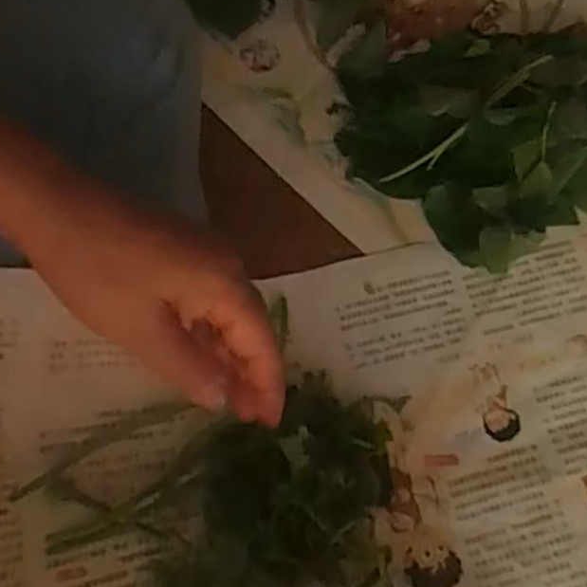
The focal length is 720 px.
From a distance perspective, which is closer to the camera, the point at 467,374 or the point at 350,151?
the point at 467,374

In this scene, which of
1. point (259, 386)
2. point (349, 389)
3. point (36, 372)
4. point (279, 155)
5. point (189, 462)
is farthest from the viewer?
point (279, 155)

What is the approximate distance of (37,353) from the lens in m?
0.391

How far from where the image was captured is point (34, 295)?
391mm

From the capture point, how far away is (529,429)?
49.0 cm

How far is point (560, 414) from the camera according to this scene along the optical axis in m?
0.493

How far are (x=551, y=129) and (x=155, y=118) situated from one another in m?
0.291

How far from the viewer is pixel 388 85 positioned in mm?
571

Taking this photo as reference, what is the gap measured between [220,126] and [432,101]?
169mm

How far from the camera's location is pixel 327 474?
17.37 inches

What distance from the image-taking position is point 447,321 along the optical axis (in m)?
0.514

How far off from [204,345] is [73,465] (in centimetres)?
11.9

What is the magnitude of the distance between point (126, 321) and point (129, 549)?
15.2cm

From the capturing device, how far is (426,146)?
535 mm

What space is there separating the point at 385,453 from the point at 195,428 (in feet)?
0.405

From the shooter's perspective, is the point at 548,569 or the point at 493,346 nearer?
the point at 548,569

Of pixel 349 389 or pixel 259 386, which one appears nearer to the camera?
pixel 259 386

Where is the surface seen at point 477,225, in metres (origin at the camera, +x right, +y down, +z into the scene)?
(0.137, -0.051, 0.526)

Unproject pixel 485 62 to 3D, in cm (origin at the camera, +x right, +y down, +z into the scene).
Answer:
(15.0, -18.1, 54.0)

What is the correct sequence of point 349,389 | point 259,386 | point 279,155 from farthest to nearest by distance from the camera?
point 279,155 > point 349,389 > point 259,386

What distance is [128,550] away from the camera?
0.404 m

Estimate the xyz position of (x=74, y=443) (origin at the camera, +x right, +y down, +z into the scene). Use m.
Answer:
(-0.117, 0.079, 0.399)

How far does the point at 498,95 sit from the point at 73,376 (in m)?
0.358
